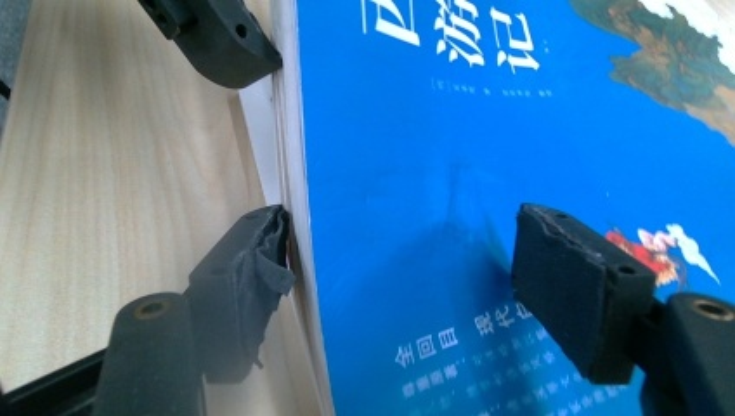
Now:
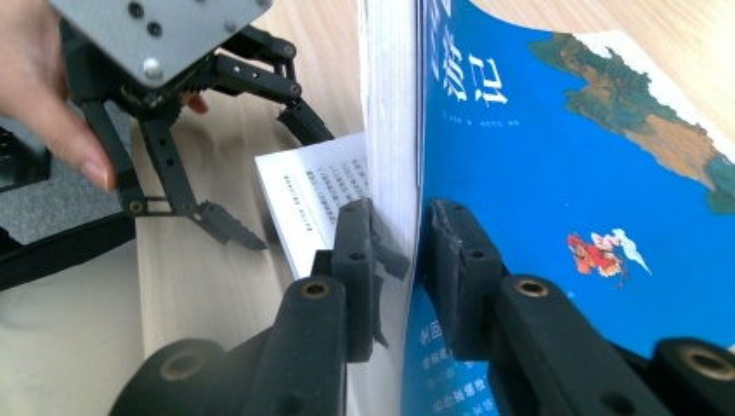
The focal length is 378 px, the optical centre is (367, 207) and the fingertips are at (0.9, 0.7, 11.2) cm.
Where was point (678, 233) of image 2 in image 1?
out of view
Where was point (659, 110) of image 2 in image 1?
[731, 80]
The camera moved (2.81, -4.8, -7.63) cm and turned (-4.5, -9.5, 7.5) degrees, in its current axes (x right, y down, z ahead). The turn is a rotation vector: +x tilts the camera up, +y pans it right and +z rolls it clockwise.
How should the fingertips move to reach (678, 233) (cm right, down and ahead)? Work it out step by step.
Match in image 1: out of view, so can't triangulate
Depth ~ 21.4 cm
Right of the camera ~ 17.8 cm
Down from the camera ~ 1.5 cm
From the fingertips = (right, down, depth) - fingertips = (17.8, 1.5, 21.4) - (0.9, 0.7, 11.2) = (16.9, 0.8, 10.2) cm
Is that point where the fingertips would close? no
